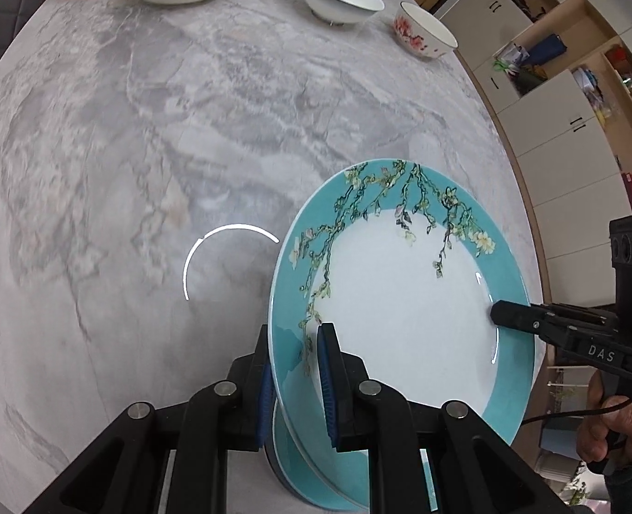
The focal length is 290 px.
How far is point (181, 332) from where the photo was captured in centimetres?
16.9

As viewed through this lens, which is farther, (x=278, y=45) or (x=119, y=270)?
(x=278, y=45)

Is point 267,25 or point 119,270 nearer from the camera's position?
point 119,270

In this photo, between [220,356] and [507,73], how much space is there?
2844mm

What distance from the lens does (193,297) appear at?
177 millimetres

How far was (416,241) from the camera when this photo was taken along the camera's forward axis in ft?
0.563

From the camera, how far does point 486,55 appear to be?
70.55 inches

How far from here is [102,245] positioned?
158 mm

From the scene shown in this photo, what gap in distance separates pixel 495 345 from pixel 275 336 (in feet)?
0.581

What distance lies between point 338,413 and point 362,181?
0.113 m

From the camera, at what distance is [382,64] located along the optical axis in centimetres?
31.6

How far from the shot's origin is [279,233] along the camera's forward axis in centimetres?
21.0

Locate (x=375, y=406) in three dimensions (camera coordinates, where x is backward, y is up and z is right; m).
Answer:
(-0.067, -0.039, 0.016)

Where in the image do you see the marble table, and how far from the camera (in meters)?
[121,148], 0.174 meters

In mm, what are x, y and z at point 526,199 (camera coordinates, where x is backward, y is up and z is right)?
(-1865, 475, 1757)

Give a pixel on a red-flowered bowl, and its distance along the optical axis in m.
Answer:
(424, 33), 0.300 m

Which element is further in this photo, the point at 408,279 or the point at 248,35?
the point at 248,35

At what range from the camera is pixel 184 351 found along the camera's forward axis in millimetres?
167

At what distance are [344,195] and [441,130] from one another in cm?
27.7
